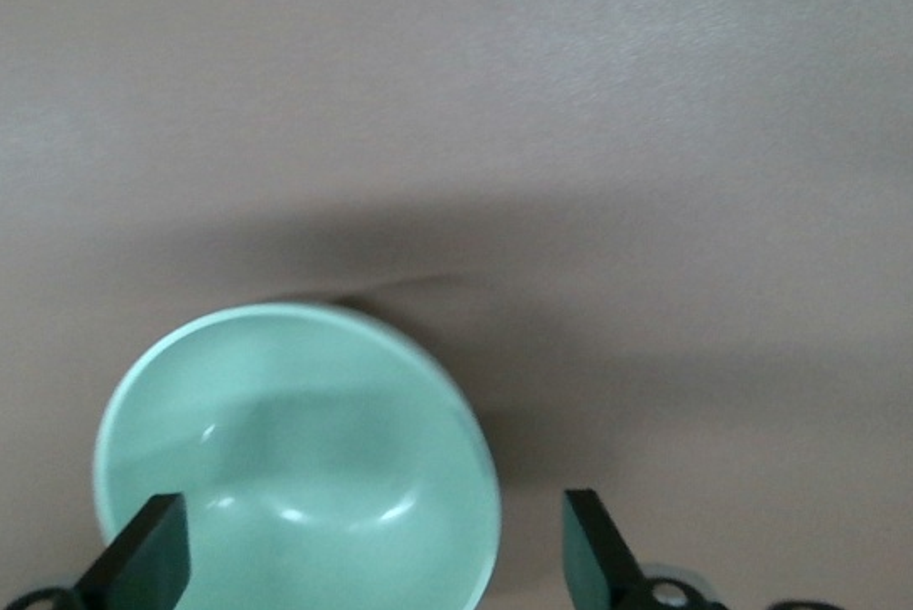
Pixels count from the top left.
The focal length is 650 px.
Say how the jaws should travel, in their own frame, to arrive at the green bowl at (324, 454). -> Left: 2.7cm, down: 2.7cm and forward: 9.4cm
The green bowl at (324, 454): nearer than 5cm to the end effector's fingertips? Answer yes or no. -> No
